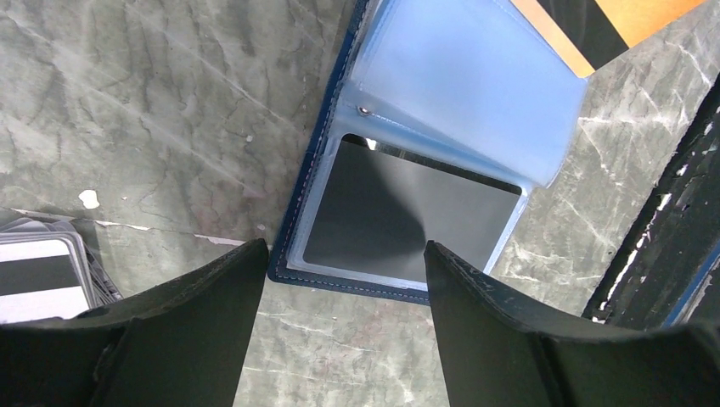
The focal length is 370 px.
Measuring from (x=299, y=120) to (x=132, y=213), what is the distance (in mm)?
71

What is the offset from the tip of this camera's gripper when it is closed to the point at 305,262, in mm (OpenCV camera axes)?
(-16, 6, 1)

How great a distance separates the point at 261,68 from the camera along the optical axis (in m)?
0.127

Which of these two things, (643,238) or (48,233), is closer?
(48,233)

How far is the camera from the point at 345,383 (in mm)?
194

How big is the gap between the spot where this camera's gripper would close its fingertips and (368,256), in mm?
13

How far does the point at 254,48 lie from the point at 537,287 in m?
0.184

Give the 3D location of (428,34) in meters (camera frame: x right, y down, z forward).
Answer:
(0.024, -0.059, 0.126)

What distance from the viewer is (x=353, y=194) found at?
0.467 ft

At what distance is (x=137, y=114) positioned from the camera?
0.123m

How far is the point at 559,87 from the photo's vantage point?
147mm

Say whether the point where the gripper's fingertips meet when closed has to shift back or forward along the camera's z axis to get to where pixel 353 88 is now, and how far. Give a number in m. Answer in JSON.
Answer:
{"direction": "back", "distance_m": 0.023}

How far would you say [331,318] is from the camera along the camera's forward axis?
0.175 m

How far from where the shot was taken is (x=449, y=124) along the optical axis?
13.8cm

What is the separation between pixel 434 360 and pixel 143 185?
0.169m

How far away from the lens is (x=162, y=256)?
0.144 metres

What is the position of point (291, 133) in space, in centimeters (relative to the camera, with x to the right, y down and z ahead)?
(-2.5, -2.7, 13.8)

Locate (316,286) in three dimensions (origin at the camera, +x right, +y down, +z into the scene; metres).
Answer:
(-0.019, 0.036, 0.162)

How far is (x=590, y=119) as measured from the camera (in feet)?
0.548

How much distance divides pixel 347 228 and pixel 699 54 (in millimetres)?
181

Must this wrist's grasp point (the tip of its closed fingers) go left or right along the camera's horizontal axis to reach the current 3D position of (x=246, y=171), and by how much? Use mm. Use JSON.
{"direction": "left", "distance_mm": 37}

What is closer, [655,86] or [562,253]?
[655,86]

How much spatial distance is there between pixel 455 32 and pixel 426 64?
0.049 ft

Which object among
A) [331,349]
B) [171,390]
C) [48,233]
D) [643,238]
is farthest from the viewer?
[643,238]

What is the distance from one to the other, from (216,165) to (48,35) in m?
0.061

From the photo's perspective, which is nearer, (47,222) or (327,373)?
(47,222)

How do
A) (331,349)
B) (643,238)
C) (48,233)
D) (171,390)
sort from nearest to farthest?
(171,390) → (48,233) → (331,349) → (643,238)
